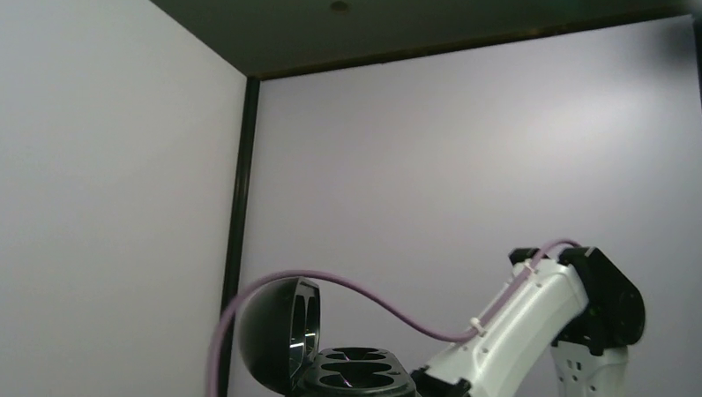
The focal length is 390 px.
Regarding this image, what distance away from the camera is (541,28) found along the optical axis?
1283mm

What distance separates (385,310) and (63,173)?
64.7 centimetres

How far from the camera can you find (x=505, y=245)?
0.76 metres

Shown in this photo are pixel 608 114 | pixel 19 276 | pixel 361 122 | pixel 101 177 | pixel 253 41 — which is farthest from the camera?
pixel 253 41

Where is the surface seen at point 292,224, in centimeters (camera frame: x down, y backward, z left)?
(6.5, -95.8, 14.6)

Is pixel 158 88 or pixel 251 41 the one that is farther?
pixel 251 41

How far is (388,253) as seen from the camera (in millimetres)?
850

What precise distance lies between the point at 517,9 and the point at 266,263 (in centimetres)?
113.0

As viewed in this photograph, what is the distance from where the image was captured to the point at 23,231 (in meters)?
0.57

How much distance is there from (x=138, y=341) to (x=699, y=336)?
100.2 cm

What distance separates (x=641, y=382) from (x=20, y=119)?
1078 mm

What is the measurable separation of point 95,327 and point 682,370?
1.00m

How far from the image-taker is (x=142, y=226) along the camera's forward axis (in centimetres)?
76.0

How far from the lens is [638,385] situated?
63.9 cm

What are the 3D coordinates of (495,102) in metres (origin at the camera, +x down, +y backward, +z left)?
(-0.207, -0.826, -0.312)

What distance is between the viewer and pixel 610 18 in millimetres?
1156

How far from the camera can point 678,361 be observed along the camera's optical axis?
24.78 inches

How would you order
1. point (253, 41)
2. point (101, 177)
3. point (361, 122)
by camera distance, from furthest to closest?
point (253, 41)
point (361, 122)
point (101, 177)

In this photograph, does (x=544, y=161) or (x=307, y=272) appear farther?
(x=307, y=272)

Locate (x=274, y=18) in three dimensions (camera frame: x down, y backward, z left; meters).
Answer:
(-0.690, -1.468, 0.292)

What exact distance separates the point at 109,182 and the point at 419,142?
2.062ft

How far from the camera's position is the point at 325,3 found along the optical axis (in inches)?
53.65

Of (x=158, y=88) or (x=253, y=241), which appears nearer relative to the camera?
(x=158, y=88)
